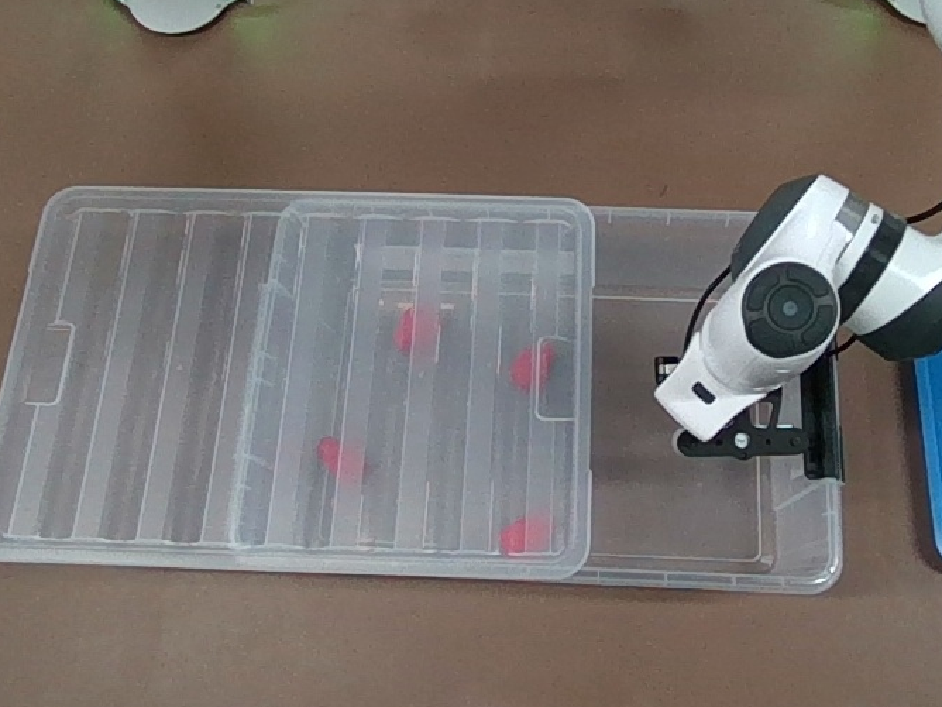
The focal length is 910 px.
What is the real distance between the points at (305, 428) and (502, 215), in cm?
30.4
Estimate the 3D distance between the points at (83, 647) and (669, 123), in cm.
95.7
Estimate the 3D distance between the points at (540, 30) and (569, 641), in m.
0.811
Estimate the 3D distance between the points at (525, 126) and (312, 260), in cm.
40.5
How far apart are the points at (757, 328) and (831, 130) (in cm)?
65.5
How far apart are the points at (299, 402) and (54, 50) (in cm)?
75.2
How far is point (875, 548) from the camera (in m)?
1.036
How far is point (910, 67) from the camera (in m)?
1.261
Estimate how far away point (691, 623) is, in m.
1.015
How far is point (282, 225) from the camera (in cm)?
98.8
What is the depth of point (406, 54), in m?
1.285
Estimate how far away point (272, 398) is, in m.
0.921
